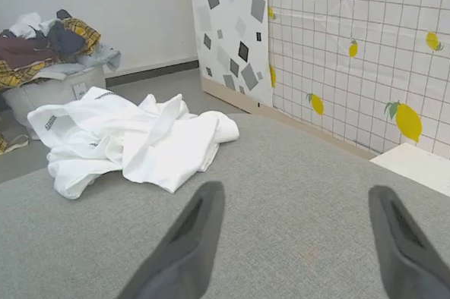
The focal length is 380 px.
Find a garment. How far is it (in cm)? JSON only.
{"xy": [105, 133], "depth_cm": 47.2}
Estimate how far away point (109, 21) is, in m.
1.815
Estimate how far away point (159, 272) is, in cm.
8.0
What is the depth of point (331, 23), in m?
1.087
